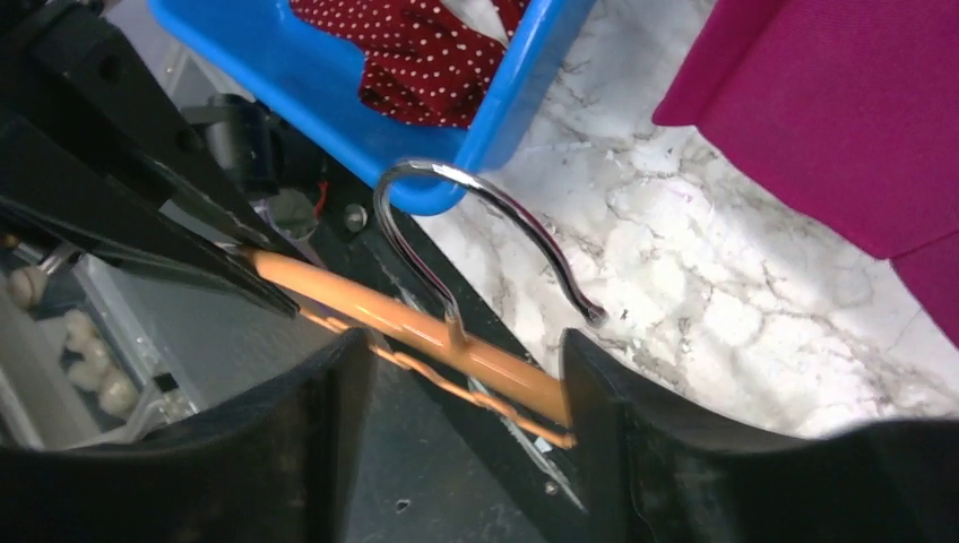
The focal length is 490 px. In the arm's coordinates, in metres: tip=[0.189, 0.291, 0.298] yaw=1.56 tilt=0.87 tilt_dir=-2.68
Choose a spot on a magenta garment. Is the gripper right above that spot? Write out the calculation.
Magenta garment: pixel (817, 82)
Spot straight below the gripper: (464, 336)
Offset right in the image ≈ 0.087 m
Offset up in the image ≈ 0.069 m
Image right, in the arm's axes = (cos(yaw), sin(yaw)) = (cos(1.56), sin(1.56)) = (0.011, 1.000)
Image up, in the arm's axes = (-sin(yaw), cos(yaw)) = (-1.000, 0.011)
Move = offset right × image right + offset up × image up = 0.087 × (0.011, 1.000) + 0.069 × (-1.000, 0.011) = (-0.068, 0.088) m
Target = tip + move = (0.189, 0.291) + (-0.068, 0.088) = (0.121, 0.379) m
Distance to move = √((-0.068)² + 0.088²) = 0.111 m
Lined up (within 0.02 m)? 0.111 ≥ 0.02, so no
